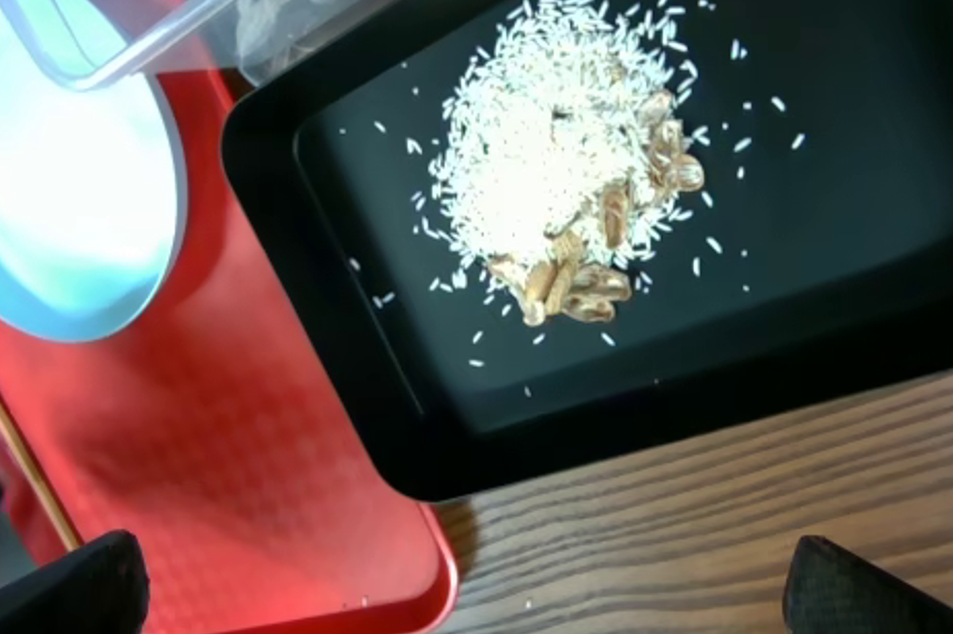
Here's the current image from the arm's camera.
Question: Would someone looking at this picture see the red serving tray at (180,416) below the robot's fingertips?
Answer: No.

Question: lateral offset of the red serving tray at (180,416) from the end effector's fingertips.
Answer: Roughly 0.163 m left.

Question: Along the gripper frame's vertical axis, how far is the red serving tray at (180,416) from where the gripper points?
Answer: It's 0.134 m down.

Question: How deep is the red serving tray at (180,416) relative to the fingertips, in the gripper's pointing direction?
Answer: 0.247 m in the pointing direction.

